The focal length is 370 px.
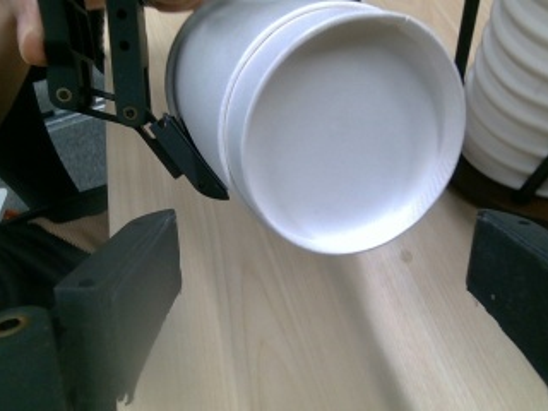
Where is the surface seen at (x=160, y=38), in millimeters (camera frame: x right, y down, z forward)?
(-93, -137, 309)

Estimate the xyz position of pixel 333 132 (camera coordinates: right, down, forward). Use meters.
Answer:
(0.014, -0.018, 0.090)

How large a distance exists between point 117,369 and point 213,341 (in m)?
0.119

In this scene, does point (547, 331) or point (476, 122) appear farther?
point (476, 122)

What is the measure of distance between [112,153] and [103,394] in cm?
21.9

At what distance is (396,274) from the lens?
182 millimetres

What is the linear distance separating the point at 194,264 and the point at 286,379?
7.6cm

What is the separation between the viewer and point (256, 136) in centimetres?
8.4

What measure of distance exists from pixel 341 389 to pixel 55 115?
123.3cm

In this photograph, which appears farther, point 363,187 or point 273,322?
point 273,322

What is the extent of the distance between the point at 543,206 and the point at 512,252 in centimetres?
12.6

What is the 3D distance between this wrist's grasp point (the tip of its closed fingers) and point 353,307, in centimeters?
8.2

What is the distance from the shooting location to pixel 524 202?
176 mm

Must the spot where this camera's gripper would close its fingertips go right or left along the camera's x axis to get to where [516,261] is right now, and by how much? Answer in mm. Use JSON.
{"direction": "right", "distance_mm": 38}

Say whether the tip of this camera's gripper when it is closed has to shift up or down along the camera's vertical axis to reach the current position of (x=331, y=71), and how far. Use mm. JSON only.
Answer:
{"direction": "up", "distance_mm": 36}

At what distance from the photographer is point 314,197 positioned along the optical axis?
3.71 inches

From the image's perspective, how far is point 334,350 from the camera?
0.169 metres

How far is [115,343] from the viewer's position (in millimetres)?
65

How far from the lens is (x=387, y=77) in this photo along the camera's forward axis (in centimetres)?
8.6

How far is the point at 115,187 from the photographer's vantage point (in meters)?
0.241

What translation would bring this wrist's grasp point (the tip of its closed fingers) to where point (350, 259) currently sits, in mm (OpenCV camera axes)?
(25, 21, 78)

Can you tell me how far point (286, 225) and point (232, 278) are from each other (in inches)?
4.37

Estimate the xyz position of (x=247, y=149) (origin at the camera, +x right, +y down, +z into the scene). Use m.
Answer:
(-0.006, -0.012, 0.084)

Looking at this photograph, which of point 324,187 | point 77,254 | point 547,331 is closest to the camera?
point 547,331

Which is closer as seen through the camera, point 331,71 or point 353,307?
point 331,71

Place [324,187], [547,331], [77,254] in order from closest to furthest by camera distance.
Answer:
[547,331], [324,187], [77,254]

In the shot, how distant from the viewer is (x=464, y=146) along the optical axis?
191 millimetres
